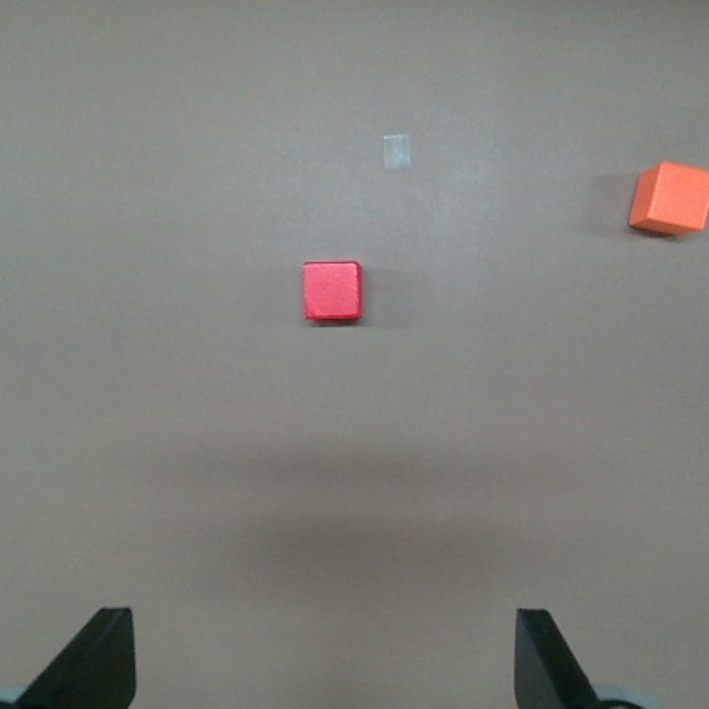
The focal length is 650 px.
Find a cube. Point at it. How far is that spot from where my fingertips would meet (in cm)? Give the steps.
Where the fingertips would meet: at (326, 623), depth ≈ 16.4 cm
Cube: at (674, 192), depth ≈ 54.5 cm
Forward = object depth - fingertip depth = 54.5 - 16.4 = 38.1 cm
Right of the fingertips ≈ 27.1 cm
Down from the fingertips ≈ -22.1 cm
Distance = sqrt(forward^2 + right^2 + down^2) = sqrt(38.1^2 + 27.1^2 + (-22.1)^2) = 51.7 cm
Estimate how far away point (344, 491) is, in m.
0.633
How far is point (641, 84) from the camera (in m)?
0.579
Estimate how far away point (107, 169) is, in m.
0.606
